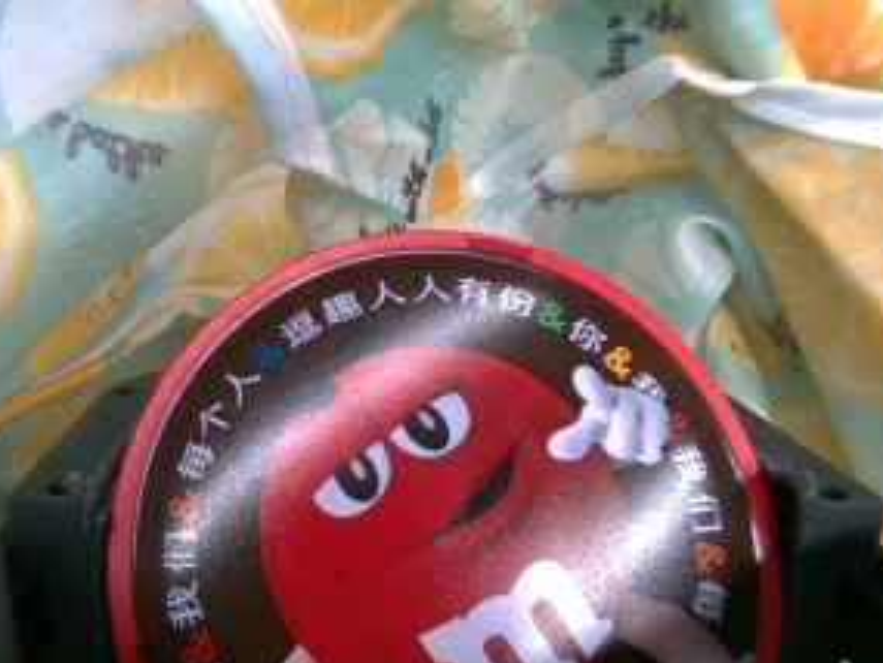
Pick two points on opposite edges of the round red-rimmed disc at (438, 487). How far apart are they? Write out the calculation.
Actual span ≈ 6.7 cm
Edge pixels: (118, 489), (763, 485)
Apparent span = sqrt((763 - 118)^2 + (489 - 485)^2) = 645 px
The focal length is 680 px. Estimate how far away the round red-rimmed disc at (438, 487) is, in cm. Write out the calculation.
Depth = focal length * actual span / apparent span = 680 * 6.7 / 645 = 7.1 cm
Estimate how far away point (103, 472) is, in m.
0.075
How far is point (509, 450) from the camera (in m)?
0.070
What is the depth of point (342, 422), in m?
0.070
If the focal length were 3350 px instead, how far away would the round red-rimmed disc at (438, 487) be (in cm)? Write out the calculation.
Depth = focal length * actual span / apparent span = 3350 * 6.7 / 645 = 34.8 cm
